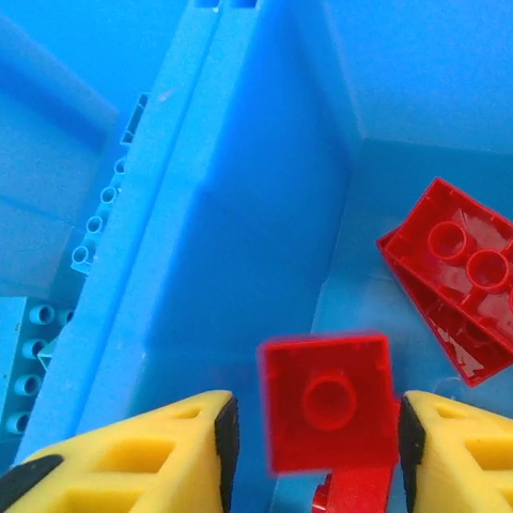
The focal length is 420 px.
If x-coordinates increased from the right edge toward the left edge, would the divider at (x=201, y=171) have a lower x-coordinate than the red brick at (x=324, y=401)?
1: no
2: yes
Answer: 1
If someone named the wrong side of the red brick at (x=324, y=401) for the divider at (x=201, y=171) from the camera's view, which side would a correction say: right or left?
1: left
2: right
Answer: 1
